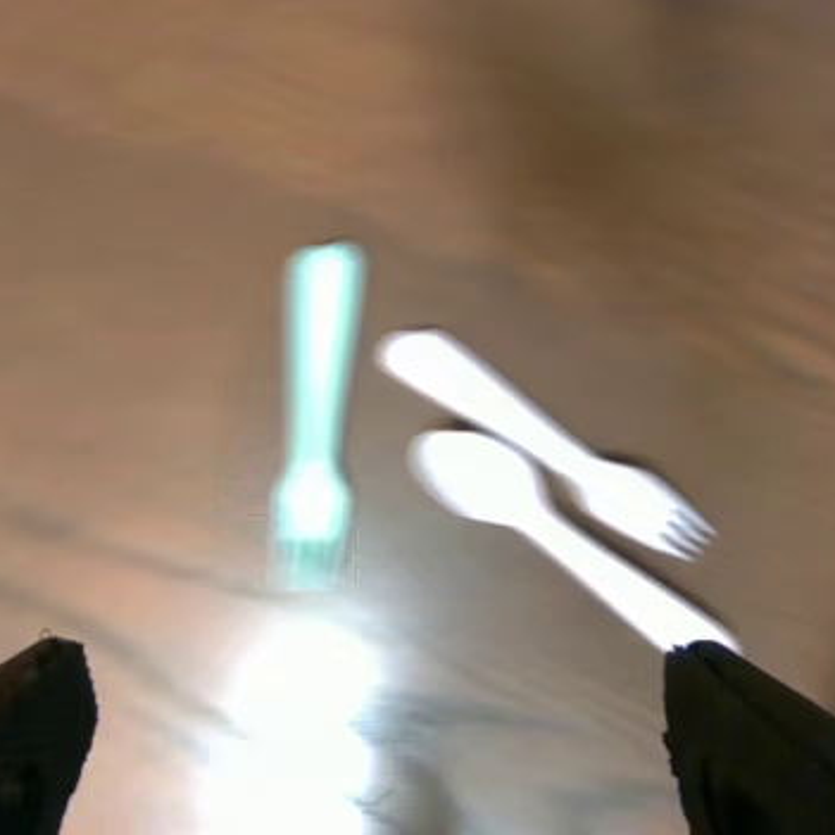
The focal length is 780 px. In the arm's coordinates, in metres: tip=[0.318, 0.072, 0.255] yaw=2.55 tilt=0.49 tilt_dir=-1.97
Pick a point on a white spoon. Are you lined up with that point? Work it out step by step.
White spoon: at (474, 474)
Going straight down, the gripper lands at: (422, 497)
Error right in the image ≈ 0.023 m
Error up in the image ≈ 0.012 m
Image right, in the arm's axes = (cos(yaw), sin(yaw)) = (cos(2.55), sin(2.55)) = (-0.830, 0.558)
Image up, in the arm's axes = (-sin(yaw), cos(yaw)) = (-0.558, -0.830)
Move = error right * image right + error up * image up = 0.023 * (-0.830, 0.558) + 0.012 * (-0.558, -0.830) = (-0.026, 0.003) m
New position = tip + move = (0.318, 0.072) + (-0.026, 0.003) = (0.292, 0.075) m
Distance to move = sqrt((-0.026)^2 + 0.003^2) = 0.026 m
Lined up (within 0.02 m)? 0.026 >= 0.02, so no
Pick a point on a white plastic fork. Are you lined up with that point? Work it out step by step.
White plastic fork: at (629, 498)
Going straight down, the gripper lands at: (422, 497)
Error right in the image ≈ 0.093 m
Error up in the image ≈ 0.002 m
Image right, in the arm's axes = (cos(yaw), sin(yaw)) = (cos(2.55), sin(2.55)) = (-0.830, 0.558)
Image up, in the arm's axes = (-sin(yaw), cos(yaw)) = (-0.558, -0.830)
Move = error right * image right + error up * image up = 0.093 * (-0.830, 0.558) + 0.002 * (-0.558, -0.830) = (-0.078, 0.050) m
New position = tip + move = (0.318, 0.072) + (-0.078, 0.050) = (0.240, 0.122) m
Distance to move = sqrt((-0.078)^2 + 0.050^2) = 0.093 m
Lined up (within 0.02 m)? 0.093 >= 0.02, so no
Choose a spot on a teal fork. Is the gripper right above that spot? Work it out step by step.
Teal fork: at (327, 267)
Going straight down, the gripper lands at: (422, 497)
Error right in the image ≈ -0.047 m
Error up in the image ≈ 0.107 m
Image right, in the arm's axes = (cos(yaw), sin(yaw)) = (cos(2.55), sin(2.55)) = (-0.830, 0.558)
Image up, in the arm's axes = (-sin(yaw), cos(yaw)) = (-0.558, -0.830)
Move = error right * image right + error up * image up = -0.047 * (-0.830, 0.558) + 0.107 * (-0.558, -0.830) = (-0.021, -0.115) m
New position = tip + move = (0.318, 0.072) + (-0.021, -0.115) = (0.297, -0.043) m
Distance to move = sqrt((-0.021)^2 + (-0.115)^2) = 0.117 m
Lined up (within 0.02 m)? 0.117 >= 0.02, so no
